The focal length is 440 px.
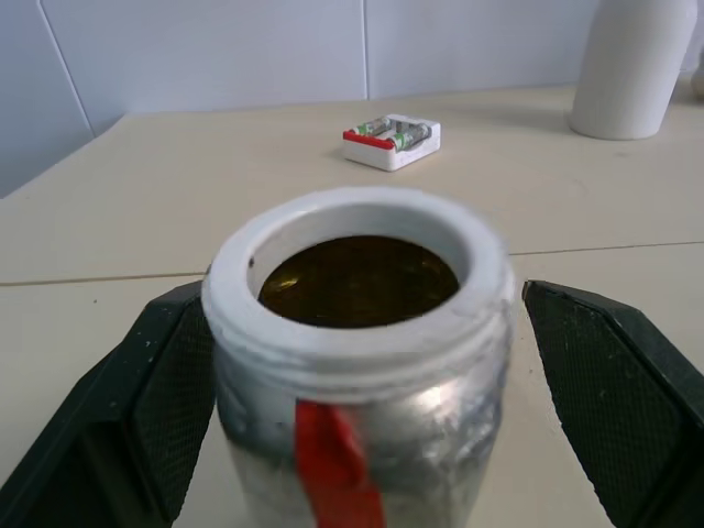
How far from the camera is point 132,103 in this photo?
0.616 m

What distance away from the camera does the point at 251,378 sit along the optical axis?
6.3 centimetres

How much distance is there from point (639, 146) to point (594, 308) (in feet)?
1.231

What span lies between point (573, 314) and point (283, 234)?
0.178 ft

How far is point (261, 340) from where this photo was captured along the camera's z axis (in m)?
0.061

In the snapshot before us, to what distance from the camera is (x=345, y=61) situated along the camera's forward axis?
0.568 metres

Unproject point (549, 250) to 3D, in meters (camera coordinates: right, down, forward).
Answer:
(0.110, -0.008, 0.242)

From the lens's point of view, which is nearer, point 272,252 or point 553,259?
point 272,252

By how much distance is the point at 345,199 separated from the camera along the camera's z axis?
3.03 inches

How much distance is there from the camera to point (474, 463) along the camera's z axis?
0.075 metres

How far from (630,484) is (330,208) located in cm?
6.4

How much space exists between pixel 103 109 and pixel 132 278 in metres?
0.497

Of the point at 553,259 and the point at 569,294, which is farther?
the point at 553,259

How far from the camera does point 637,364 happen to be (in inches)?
2.49

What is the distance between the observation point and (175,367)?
0.066 metres

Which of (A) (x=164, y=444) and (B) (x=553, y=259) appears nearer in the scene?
(A) (x=164, y=444)

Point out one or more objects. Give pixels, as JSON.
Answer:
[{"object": "jar", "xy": [359, 363]}]

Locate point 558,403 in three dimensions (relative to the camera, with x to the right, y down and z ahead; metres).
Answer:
(0.040, 0.027, 0.084)
